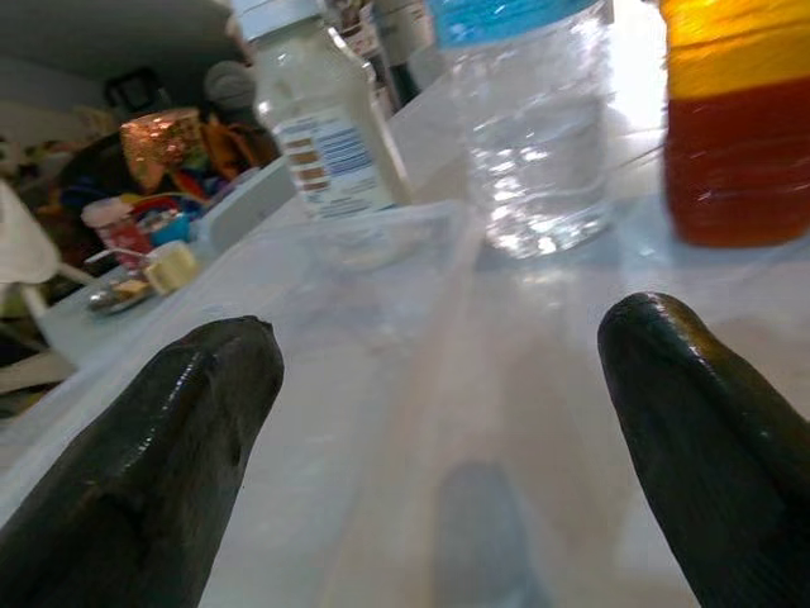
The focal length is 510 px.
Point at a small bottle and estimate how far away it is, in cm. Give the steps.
Location: (317, 119)
Endpoints: (260, 121), (374, 86)
Apparent size = √((374 − 260)² + (121 − 86)²) = 119 px
Physical size ≈ 5.7 cm
Depth = focal length × physical size ÷ apparent size = 510 × 5.7 ÷ 119 = 24.4 cm
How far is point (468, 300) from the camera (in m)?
0.224
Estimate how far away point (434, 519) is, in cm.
14.3
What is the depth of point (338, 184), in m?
0.250
